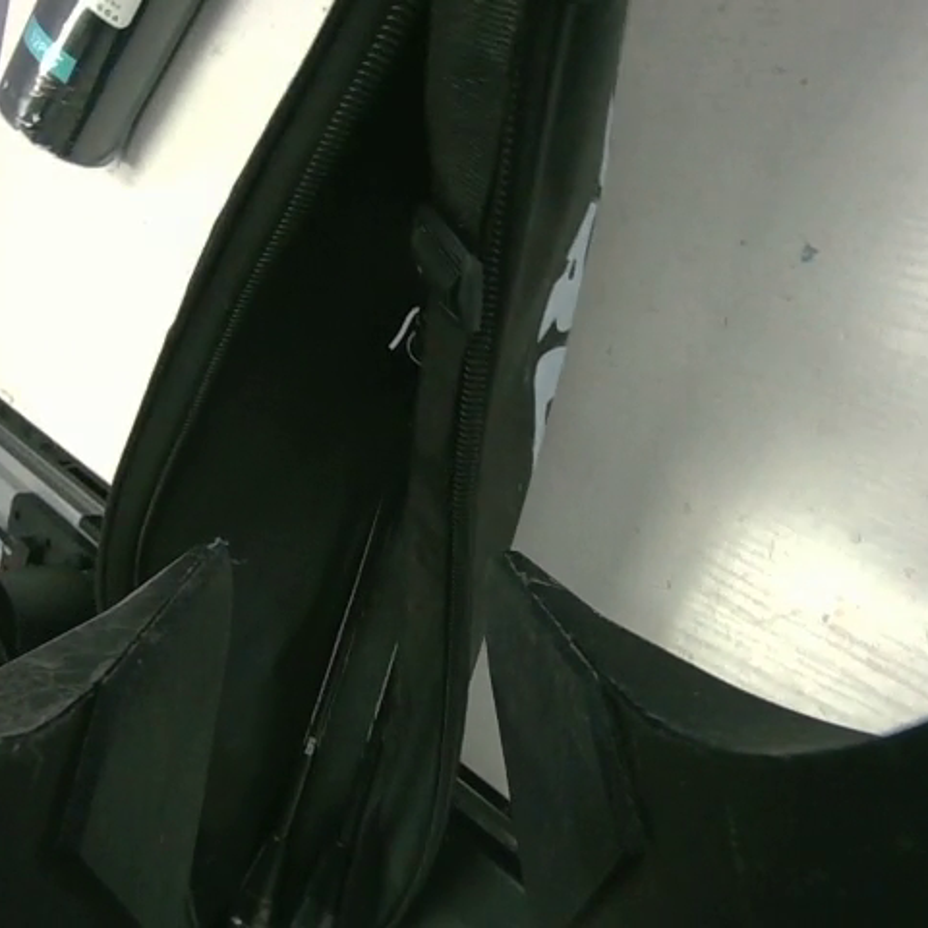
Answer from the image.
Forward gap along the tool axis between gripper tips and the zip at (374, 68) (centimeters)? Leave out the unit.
8.4
